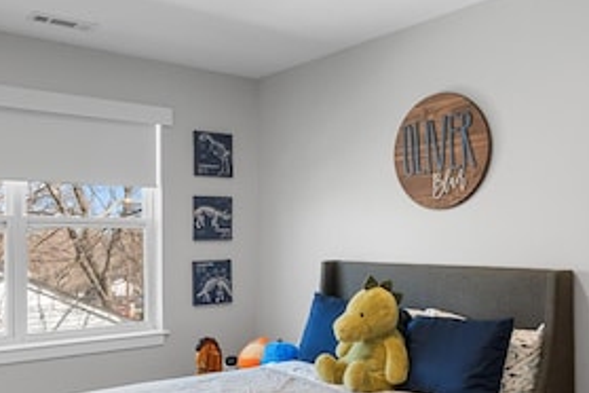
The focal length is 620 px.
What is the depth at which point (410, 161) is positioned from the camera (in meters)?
3.52

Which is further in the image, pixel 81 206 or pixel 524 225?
pixel 81 206

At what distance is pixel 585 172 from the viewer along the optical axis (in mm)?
2804

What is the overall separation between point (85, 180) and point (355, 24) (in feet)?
6.07

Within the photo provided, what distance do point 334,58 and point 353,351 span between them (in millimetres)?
1992

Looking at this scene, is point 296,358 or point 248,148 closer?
point 296,358

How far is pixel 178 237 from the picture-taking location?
4193 millimetres

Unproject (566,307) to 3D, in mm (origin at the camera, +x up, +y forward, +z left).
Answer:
(-489, 2745, -1175)

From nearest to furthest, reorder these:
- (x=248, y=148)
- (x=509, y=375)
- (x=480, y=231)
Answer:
1. (x=509, y=375)
2. (x=480, y=231)
3. (x=248, y=148)

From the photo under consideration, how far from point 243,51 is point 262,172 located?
96cm

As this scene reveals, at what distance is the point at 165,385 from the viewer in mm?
2810

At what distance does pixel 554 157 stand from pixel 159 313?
259 centimetres

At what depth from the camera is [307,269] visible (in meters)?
4.19

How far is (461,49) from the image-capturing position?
3.32m

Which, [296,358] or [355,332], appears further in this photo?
[296,358]

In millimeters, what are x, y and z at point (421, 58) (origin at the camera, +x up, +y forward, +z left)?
(748, 3519, -684)

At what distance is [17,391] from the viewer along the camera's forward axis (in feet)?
11.3

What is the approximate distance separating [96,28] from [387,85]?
170 cm

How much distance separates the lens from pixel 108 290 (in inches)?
156

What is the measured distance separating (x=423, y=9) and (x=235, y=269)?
2.17 meters

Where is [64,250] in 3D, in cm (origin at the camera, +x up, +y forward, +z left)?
(-34, 380, 145)

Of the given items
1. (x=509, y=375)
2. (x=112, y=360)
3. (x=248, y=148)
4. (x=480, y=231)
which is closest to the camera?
(x=509, y=375)

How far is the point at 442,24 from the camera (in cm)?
343
